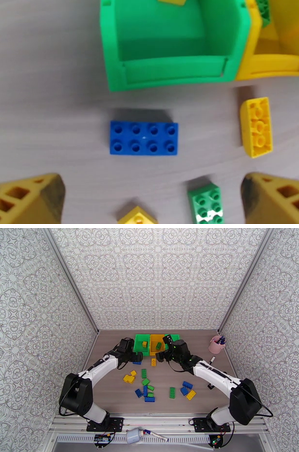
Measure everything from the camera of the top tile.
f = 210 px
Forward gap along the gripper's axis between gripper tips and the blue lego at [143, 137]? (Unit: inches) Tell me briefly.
Still 3.3 in.

